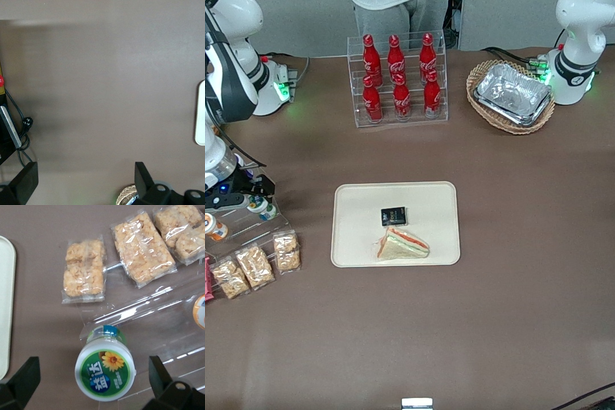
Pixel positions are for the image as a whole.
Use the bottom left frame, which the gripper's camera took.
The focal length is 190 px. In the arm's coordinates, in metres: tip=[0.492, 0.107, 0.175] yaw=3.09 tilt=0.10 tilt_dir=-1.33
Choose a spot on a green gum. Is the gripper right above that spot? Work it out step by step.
Green gum: at (105, 369)
Where the gripper would land: (97, 353)
Offset right in the picture ≈ 0.007 m
Offset up in the picture ≈ -0.014 m
Picture right, in the arm's axes = (cos(yaw), sin(yaw)) = (cos(3.09), sin(3.09)) = (-0.999, 0.052)
Picture up, in the arm's axes = (-sin(yaw), cos(yaw)) = (-0.052, -0.999)
Move = offset right × picture right + offset up × picture up = 0.007 × (-0.999, 0.052) + (-0.014) × (-0.052, -0.999) = (-0.006, 0.014) m
New position = tip + move = (0.492, 0.107) + (-0.006, 0.014) = (0.486, 0.121) m
Length of the move = √((-0.006)² + 0.014²) = 0.015 m
Lined up (within 0.02 m)? 0.015 < 0.02, so yes
